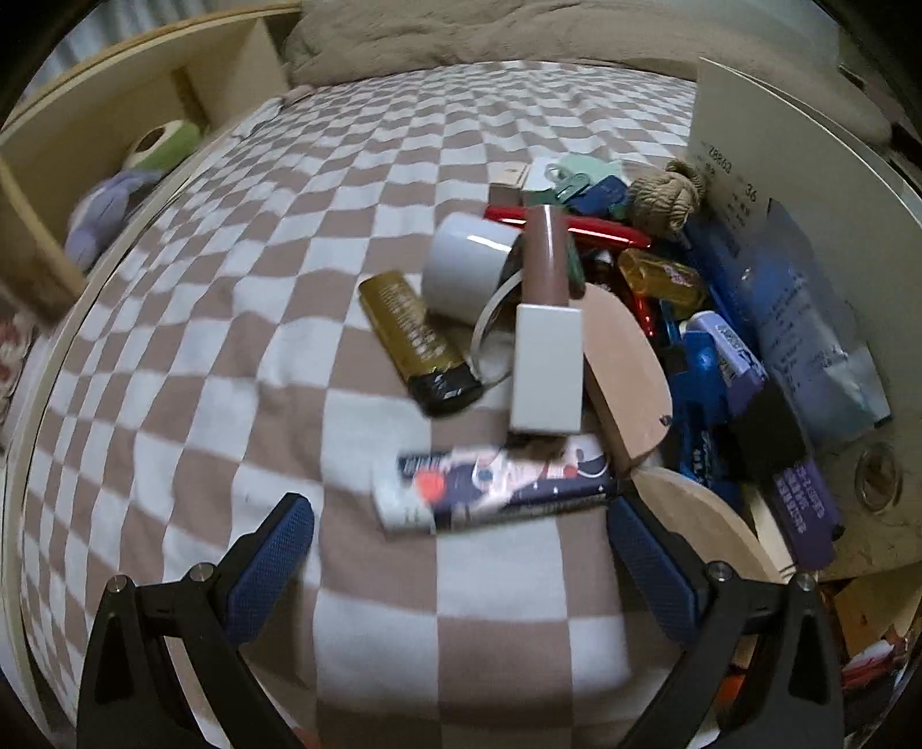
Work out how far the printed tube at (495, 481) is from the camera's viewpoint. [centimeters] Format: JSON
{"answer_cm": 10.7}
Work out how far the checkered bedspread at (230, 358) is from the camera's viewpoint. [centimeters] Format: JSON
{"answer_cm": 15.0}
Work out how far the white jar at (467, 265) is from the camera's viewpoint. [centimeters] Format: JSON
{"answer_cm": 12.2}
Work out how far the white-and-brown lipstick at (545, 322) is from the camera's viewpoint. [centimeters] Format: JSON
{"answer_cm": 10.5}
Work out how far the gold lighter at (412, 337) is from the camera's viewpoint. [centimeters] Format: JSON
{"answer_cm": 13.9}
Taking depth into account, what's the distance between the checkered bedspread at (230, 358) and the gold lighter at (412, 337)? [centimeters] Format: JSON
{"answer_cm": 9.6}
